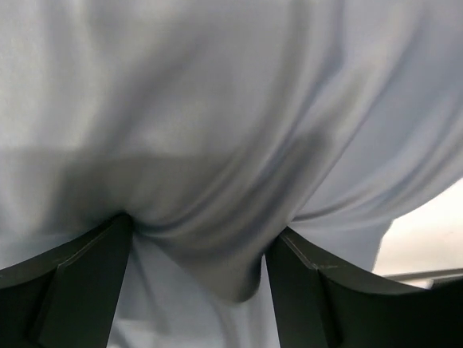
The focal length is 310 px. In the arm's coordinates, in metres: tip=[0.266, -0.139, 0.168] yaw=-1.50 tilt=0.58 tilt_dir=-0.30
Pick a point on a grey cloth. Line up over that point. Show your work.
Grey cloth: pixel (225, 118)
Spot straight below the gripper: (197, 222)
Error right in the image ≈ 0.010 m
Error up in the image ≈ 0.050 m
Image right, in the arm's axes = (cos(yaw), sin(yaw)) = (cos(-1.50), sin(-1.50)) = (0.071, -0.997)
Image up, in the arm's axes = (-sin(yaw), cos(yaw)) = (0.997, 0.071)
Move = error right × image right + error up × image up = 0.010 × (0.071, -0.997) + 0.050 × (0.997, 0.071) = (0.051, -0.006) m
New position = tip + move = (0.266, -0.139) + (0.051, -0.006) = (0.317, -0.145) m
Distance to move = √(0.051² + (-0.006)²) = 0.051 m
Lined up already (within 0.02 m)? 0.051 ≥ 0.02, so no
